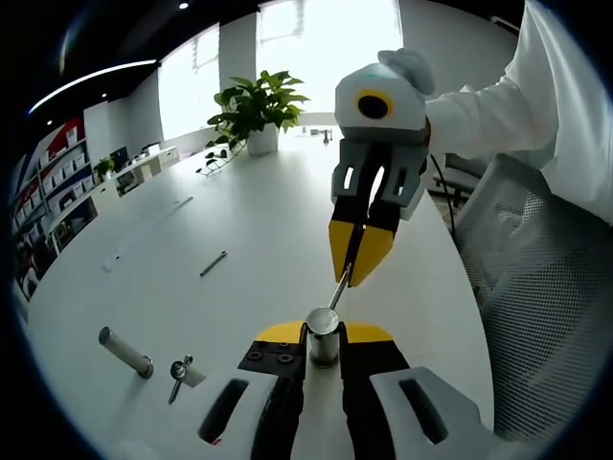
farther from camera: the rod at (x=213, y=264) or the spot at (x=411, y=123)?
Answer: rod at (x=213, y=264)
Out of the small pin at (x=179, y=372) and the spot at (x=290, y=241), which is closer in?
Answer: small pin at (x=179, y=372)
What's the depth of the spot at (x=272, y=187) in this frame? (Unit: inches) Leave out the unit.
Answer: 17.8
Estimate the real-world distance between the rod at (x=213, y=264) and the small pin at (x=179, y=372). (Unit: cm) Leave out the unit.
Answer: 18.2
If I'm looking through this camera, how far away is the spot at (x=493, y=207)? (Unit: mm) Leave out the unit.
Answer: 214
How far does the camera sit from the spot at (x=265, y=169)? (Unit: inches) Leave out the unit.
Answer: 22.9
